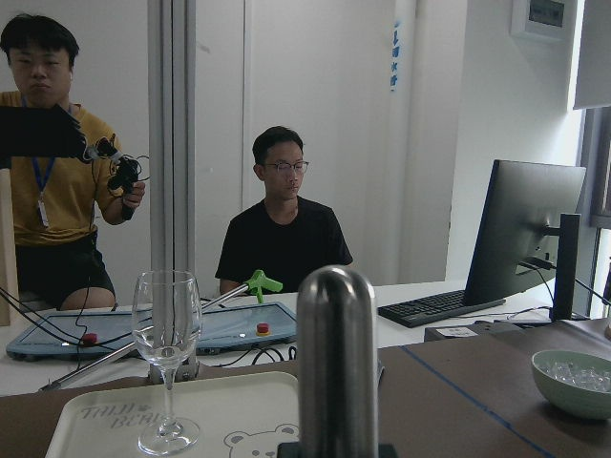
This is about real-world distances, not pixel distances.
distance the spot at (160, 120) to the spot at (316, 206): 1.17 metres
sensor-to-spot at (445, 228) distance: 2.42 metres
estimated depth of the spot at (531, 190): 1.01 metres
the spot at (316, 206) depth (from camera): 1.75 metres
the spot at (546, 31) depth from viewpoint: 2.41 metres
estimated depth of the spot at (393, 172): 2.68 metres
